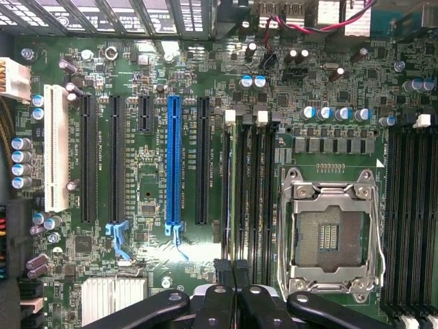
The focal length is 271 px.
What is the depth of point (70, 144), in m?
0.20
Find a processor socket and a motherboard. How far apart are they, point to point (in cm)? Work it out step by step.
Processor socket: pixel (328, 234), depth ≈ 20.2 cm
Motherboard: pixel (151, 172), depth ≈ 19.9 cm
Offset across the image ≈ 14.1 cm
Depth offset = 20.2 - 19.9 = 0.3 cm
Straight-line distance = sqrt(offset across the image^2 + depth offset^2) = sqrt(14.1^2 + 0.3^2) = 14.1 cm
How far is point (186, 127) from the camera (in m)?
0.20
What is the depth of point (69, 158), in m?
0.20
